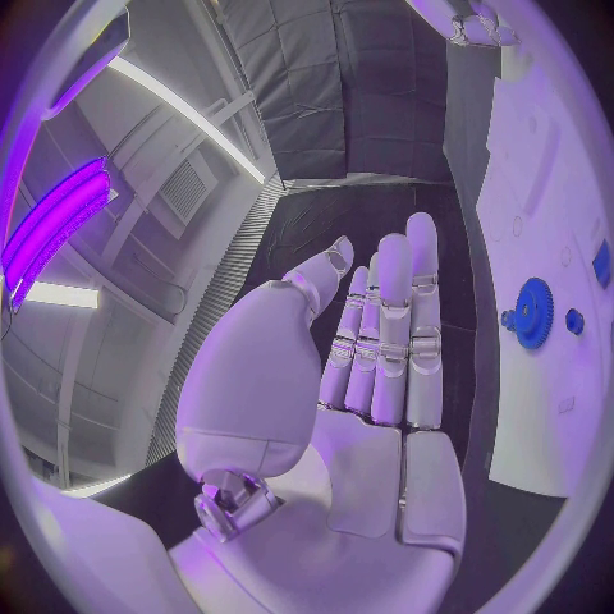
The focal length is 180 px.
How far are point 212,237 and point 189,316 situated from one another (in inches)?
25.53

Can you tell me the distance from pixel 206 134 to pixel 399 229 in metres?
1.669

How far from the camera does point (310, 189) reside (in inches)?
48.39

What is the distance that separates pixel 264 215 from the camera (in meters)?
1.305

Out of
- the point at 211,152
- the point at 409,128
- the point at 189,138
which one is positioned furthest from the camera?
the point at 211,152

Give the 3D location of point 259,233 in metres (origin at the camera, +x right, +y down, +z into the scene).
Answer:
(-0.379, -0.447, 1.221)

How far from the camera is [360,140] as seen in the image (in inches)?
34.97

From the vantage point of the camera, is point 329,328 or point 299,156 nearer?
point 329,328

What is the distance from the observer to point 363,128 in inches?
32.28

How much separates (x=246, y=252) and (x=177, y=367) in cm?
83.7

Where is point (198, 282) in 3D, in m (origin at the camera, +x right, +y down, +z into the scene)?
(-0.916, -0.175, 1.263)

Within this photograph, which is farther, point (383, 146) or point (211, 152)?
point (211, 152)

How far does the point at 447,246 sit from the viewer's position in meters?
0.711

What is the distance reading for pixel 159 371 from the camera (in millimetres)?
1009

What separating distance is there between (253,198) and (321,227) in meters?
0.933

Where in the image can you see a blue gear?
[532,314]

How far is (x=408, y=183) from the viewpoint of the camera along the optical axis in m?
0.939

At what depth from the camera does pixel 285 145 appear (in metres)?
1.025
